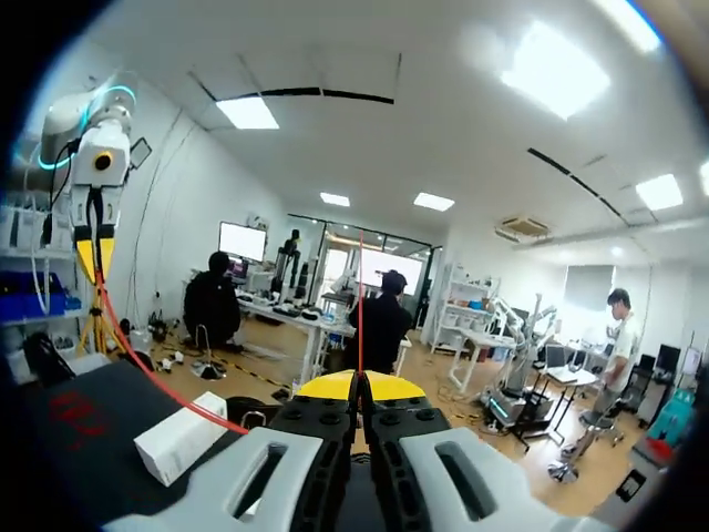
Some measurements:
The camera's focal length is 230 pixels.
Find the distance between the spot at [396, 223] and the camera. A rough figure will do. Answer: 17ft
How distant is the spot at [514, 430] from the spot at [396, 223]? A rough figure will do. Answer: 15ft
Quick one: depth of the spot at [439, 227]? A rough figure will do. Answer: 16ft
